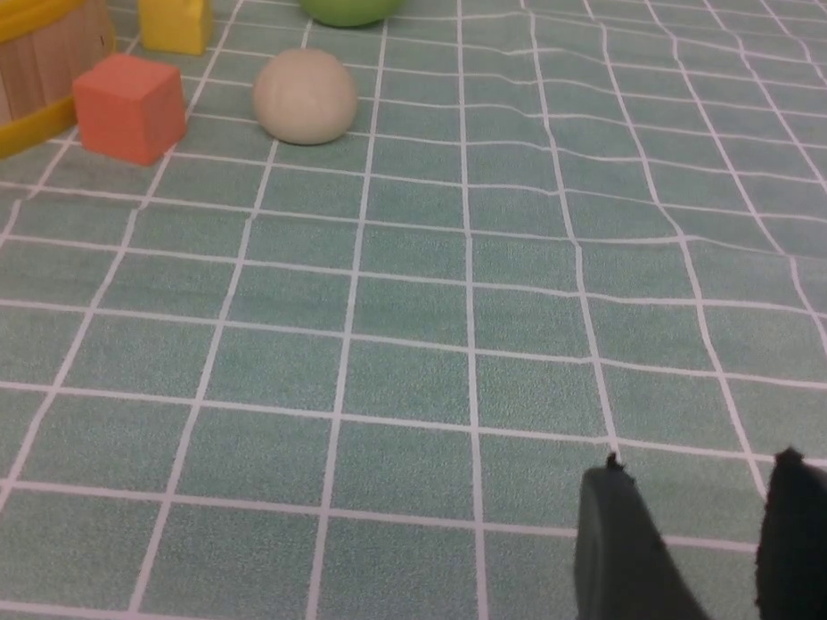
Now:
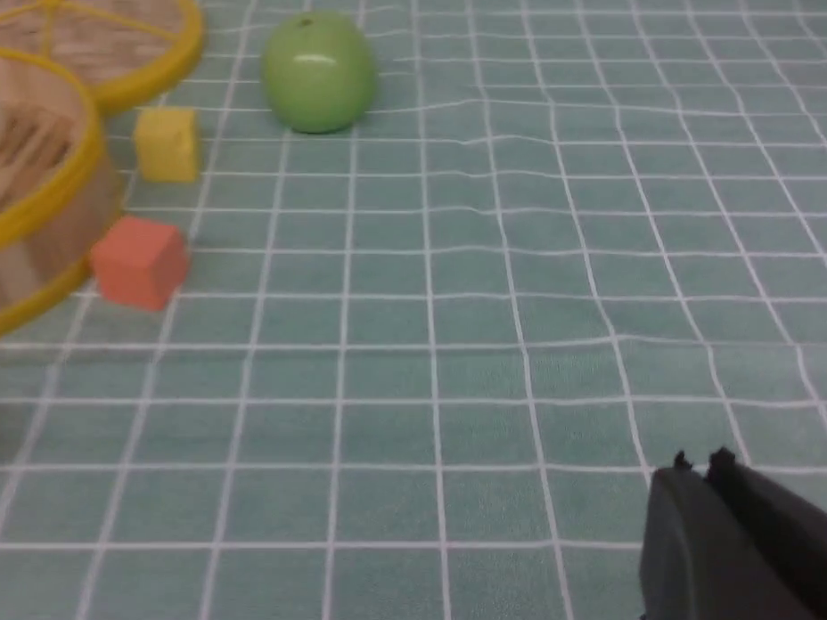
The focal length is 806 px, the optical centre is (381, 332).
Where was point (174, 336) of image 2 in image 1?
[164, 191]
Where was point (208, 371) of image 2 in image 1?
[202, 229]
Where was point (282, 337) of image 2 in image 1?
[291, 205]
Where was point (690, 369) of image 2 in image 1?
[765, 283]
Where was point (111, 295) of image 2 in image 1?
[94, 144]
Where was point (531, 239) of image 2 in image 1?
[582, 144]
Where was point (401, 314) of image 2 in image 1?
[431, 197]
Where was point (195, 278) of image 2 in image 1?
[195, 141]
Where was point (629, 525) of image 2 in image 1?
[701, 430]
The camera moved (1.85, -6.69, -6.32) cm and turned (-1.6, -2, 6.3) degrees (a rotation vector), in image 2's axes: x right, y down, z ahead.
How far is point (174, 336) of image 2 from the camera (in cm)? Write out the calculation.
Same point in image 1: (164, 191)
Lens distortion: small
Without the rotation = (164, 191) rotated by (1.6, 2, -6.3) degrees = (178, 192)
Parallax in y = 192 - 336 = -144 px
Pixels from centre = 192 - 332 = -140 px
Depth = (focal length · move down - pixels from centre · move ahead) / parallax = (806 · (-6.69) - (-140) · (-6.32)) / (-144) = (-5392.14 - 884.8) / (-144) = -6276.94 / (-144) = 43.6 cm
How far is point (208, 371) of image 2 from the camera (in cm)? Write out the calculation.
Same point in image 1: (202, 229)
Lens distortion: small
Without the rotation = (202, 229) rotated by (1.6, 2, -6.3) degrees = (219, 226)
Parallax in y = 226 - 371 = -145 px
Pixels from centre = 226 - 332 = -106 px
Depth = (focal length · move down - pixels from centre · move ahead) / parallax = (806 · (-6.69) - (-106) · (-6.32)) / (-145) = (-5392.14 - 669.92) / (-145) = -6062.06 / (-145) = 41.8 cm
